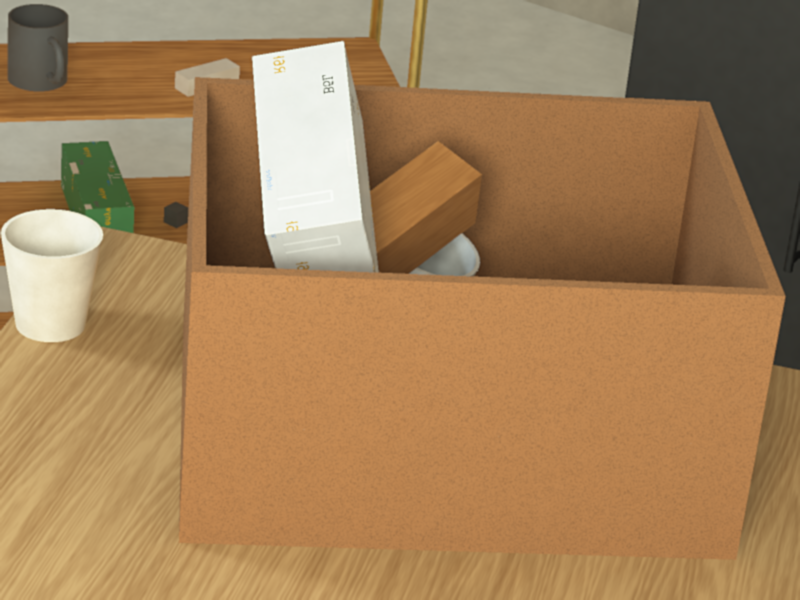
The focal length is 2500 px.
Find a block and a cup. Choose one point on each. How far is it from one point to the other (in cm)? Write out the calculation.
Block: pixel (423, 208), depth ≈ 182.3 cm
Cup: pixel (51, 271), depth ≈ 193.2 cm
Offset across the image ≈ 29.0 cm
Depth offset = 193.2 - 182.3 = 10.9 cm
Straight-line distance = √(offset across the image² + depth offset²) = √(29.0² + 10.9²) = 31.0 cm
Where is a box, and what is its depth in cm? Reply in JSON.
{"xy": [313, 161], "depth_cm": 173.2}
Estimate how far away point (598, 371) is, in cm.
170.9
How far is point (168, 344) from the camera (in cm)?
198.8
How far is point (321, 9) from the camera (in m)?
4.68
